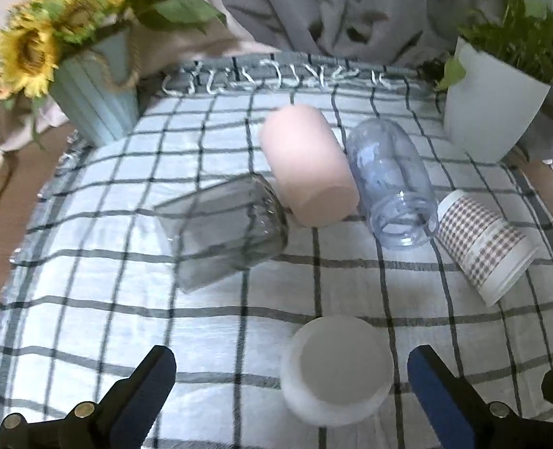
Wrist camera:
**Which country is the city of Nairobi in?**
Kenya

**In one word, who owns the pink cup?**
Unknown

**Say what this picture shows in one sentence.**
Several cups and clear containers lie on a black and white checked cloth, with potted plants at the back and gripper fingers at the bottom edge.

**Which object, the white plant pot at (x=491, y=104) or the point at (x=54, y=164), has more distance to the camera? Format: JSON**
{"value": "point at (x=54, y=164)"}

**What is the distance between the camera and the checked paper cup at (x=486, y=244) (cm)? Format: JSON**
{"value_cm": 19.0}

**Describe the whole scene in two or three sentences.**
A white cloth with a dark grid pattern is spread out, and a pink cup, see-through containers, a checked paper cup and a round white object rest on it. A pot with sunflowers is at the upper left and a white pot with green leaves is at the upper right. Dark gripper fingers reach in from the bottom of the view.

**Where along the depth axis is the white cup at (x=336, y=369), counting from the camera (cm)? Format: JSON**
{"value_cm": 13.3}

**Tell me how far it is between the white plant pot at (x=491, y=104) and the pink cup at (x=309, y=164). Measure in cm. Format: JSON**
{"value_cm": 25.9}

